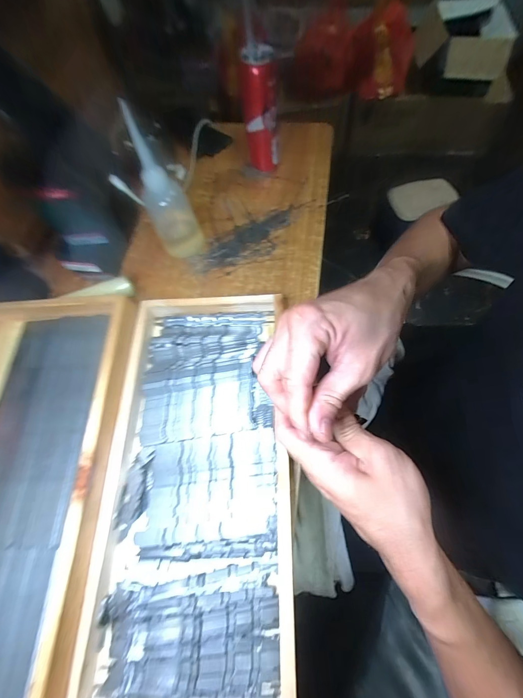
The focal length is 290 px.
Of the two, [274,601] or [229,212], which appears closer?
[274,601]

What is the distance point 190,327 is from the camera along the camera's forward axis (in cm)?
40.4

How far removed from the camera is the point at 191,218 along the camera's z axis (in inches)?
18.22

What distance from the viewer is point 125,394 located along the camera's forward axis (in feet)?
1.124

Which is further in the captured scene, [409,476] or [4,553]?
[4,553]

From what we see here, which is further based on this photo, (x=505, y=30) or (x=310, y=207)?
(x=505, y=30)

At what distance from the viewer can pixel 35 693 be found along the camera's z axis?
21.1 cm

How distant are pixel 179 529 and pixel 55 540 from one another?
116mm

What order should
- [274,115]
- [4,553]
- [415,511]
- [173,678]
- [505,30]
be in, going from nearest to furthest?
[415,511] < [173,678] < [4,553] < [274,115] < [505,30]

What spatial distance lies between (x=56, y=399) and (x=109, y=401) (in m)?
0.078

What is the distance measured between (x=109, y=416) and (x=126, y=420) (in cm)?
2.4

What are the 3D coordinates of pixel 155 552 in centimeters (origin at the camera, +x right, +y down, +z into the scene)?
(-10.6, 20.6, 27.9)

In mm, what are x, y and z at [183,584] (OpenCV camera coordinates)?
(-74, 228, 264)

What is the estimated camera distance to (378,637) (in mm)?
501

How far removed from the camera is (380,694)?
464mm

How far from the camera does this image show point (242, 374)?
1.174 ft

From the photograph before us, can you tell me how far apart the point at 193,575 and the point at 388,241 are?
1.512 metres

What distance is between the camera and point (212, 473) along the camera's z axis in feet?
1.016

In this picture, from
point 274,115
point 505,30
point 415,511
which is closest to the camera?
point 415,511

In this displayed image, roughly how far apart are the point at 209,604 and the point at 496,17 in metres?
2.360

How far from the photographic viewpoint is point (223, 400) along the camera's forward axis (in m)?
0.347

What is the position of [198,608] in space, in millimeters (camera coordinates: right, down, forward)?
(-58, 244, 254)

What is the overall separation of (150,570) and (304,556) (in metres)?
0.291
